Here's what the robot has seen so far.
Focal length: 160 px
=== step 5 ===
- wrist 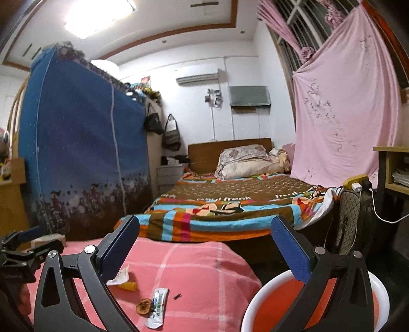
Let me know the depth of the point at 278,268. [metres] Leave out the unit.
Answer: 0.63
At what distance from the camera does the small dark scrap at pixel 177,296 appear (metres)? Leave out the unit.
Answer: 0.17
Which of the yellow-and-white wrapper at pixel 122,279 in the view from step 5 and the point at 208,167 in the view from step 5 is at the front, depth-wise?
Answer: yellow-and-white wrapper at pixel 122,279 in the view from step 5
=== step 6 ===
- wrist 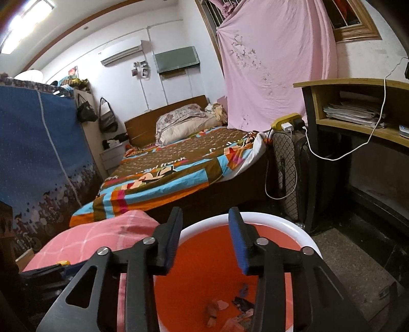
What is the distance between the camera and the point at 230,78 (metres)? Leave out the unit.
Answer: 1.51
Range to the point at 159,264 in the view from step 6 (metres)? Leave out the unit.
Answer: 0.06
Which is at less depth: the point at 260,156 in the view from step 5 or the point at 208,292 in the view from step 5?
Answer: point at 208,292 in the view from step 5
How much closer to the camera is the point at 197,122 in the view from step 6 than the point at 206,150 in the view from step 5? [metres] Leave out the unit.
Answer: 0.57
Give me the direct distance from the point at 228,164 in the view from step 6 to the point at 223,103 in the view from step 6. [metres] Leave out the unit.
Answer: 1.62
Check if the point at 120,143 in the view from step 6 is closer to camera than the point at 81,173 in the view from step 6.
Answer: no
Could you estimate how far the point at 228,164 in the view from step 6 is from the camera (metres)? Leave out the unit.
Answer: 0.72
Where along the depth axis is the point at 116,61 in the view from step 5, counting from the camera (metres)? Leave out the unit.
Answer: 2.59
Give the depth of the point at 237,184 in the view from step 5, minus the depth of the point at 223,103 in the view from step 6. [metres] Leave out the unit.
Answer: -0.41
